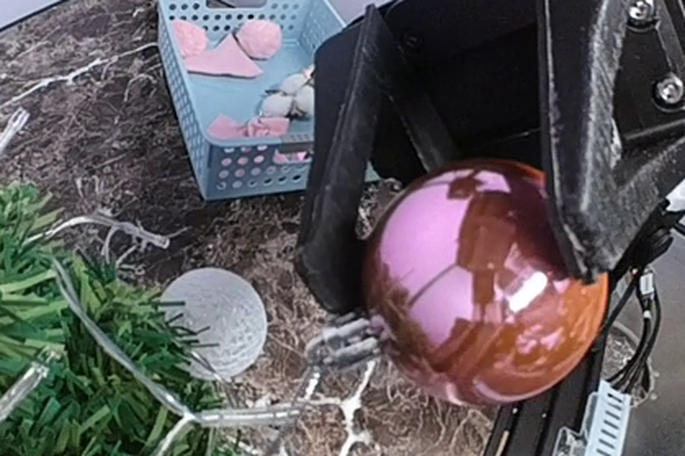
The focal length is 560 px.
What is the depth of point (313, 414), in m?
0.394
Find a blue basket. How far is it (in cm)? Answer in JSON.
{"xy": [247, 165], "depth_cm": 48.3}
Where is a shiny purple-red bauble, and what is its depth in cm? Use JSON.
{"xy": [483, 316], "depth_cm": 8.8}
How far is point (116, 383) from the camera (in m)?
0.121
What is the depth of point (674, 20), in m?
0.126
